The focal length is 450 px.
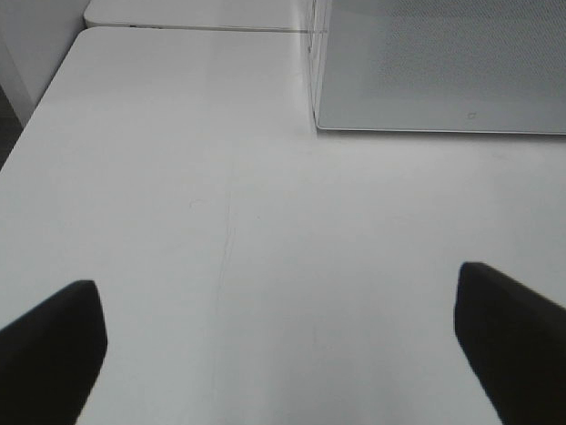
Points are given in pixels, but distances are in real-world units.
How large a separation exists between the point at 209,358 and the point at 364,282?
0.489 feet

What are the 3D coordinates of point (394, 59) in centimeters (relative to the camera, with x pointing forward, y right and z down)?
(44.8, 11.2, -15.4)

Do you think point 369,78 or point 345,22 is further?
point 369,78

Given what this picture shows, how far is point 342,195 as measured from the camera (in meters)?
0.476

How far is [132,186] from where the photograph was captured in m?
0.475

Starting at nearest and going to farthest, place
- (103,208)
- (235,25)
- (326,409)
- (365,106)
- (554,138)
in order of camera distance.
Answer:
(326,409), (103,208), (365,106), (554,138), (235,25)

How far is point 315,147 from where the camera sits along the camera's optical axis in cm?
52.1

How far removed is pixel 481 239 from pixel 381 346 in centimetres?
15.8

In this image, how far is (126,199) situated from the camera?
46.3 cm

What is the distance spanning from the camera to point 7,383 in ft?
0.269

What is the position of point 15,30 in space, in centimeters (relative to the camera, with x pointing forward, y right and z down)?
(50.0, -30.1, -20.5)

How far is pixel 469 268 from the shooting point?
0.115 m

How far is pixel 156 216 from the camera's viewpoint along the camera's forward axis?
1.477ft

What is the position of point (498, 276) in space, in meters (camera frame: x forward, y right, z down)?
(0.110, 0.052, 0.015)

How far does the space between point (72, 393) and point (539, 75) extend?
516mm

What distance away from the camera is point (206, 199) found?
46.6 cm

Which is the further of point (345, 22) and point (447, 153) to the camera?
point (447, 153)

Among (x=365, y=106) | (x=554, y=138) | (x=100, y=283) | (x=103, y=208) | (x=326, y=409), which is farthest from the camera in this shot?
(x=554, y=138)

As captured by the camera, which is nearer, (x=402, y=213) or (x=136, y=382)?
(x=136, y=382)

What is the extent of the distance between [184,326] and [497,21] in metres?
0.398

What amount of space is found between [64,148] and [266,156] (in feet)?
0.748

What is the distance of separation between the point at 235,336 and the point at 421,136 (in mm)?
327

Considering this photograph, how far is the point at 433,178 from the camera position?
0.494 m
